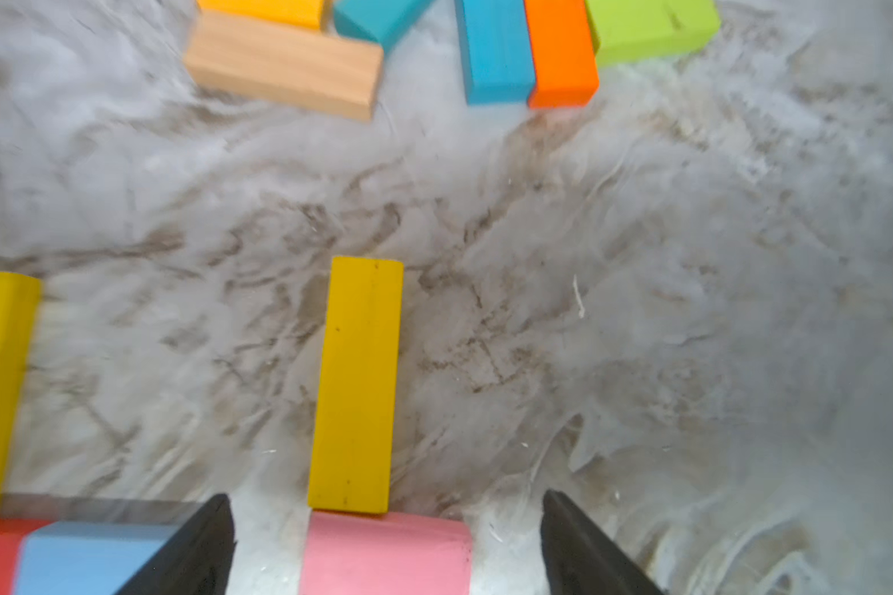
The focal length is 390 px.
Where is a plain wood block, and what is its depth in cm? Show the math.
Position in the image: (266, 60)
Edge pixels: (190, 44), (378, 84)
Apparent size = sqrt((378 - 190)**2 + (84 - 44)**2) = 192 px
Real size ~ 8.9 cm
Distance from the camera = focal length * real size / apparent size = 390 * 8.9 / 192 = 18.1 cm
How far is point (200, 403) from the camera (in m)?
0.161
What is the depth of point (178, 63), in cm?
19.3
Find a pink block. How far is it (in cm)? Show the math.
Position in the image: (388, 564)
Edge pixels: (305, 552), (470, 576)
Apparent size = sqrt((470 - 305)**2 + (576 - 552)**2) = 167 px
Real size ~ 5.9 cm
Distance from the camera = focal length * real size / apparent size = 390 * 5.9 / 167 = 13.8 cm
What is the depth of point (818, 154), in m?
0.185
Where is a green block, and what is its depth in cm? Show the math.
Position in the image: (658, 17)
Edge pixels: (591, 29), (716, 9)
Apparent size = sqrt((716 - 591)**2 + (29 - 9)**2) = 127 px
Real size ~ 6.0 cm
Distance from the camera = focal length * real size / apparent size = 390 * 6.0 / 127 = 18.4 cm
